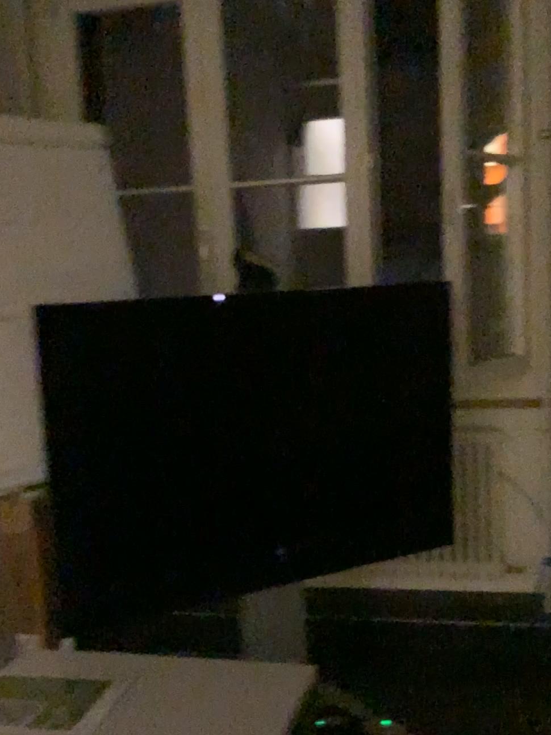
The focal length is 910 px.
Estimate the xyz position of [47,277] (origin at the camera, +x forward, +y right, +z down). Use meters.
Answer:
(2.74, -0.68, -0.27)

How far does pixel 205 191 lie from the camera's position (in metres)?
3.76

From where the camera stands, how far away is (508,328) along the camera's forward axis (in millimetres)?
3552

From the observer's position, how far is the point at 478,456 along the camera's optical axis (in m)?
3.55

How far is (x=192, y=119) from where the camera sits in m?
3.75

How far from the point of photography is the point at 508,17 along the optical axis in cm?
345

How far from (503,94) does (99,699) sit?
2755 mm

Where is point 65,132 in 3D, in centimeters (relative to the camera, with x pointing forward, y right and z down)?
(284, -65, -72)

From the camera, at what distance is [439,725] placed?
2.82m

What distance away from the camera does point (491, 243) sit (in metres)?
3.45

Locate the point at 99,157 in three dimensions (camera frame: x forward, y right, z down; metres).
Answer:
(2.94, -0.56, -0.66)

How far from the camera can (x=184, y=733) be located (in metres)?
1.43

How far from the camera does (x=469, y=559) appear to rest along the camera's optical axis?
3.60m
